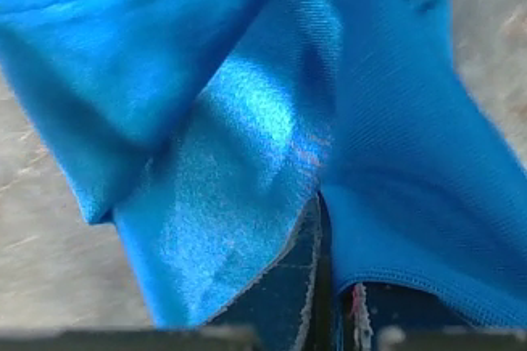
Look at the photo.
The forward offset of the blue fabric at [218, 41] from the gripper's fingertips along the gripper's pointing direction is 21 mm.
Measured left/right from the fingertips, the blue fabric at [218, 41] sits 25 mm to the left.
